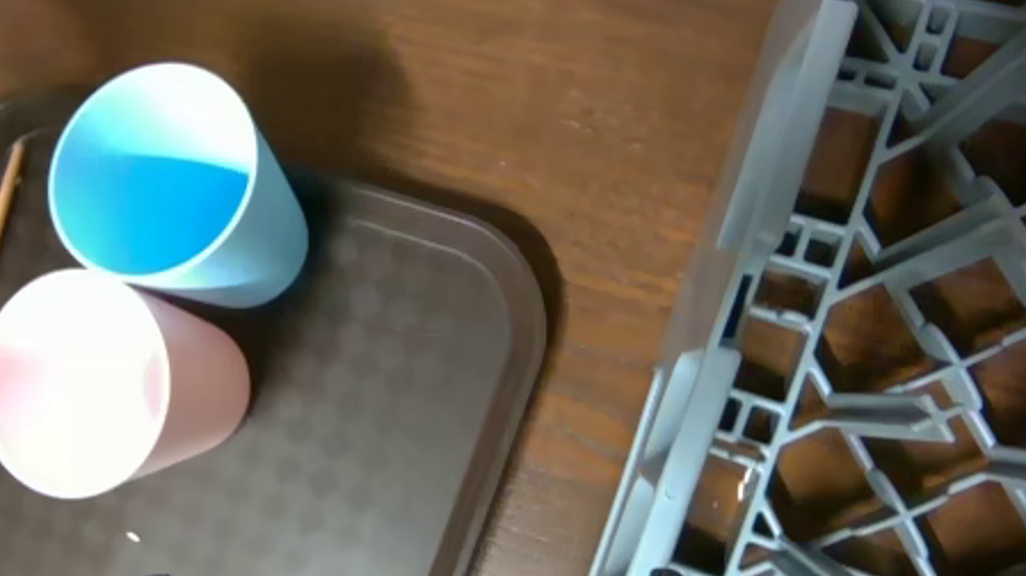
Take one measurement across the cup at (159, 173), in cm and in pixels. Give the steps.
Physical span: about 8.8 cm
Endpoints: (58, 146), (301, 211)
Span in pixels = sqrt((301 - 58)^2 + (211 - 146)^2) = 252 px
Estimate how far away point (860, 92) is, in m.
0.262
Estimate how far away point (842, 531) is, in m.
0.254
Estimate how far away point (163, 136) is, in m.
0.278
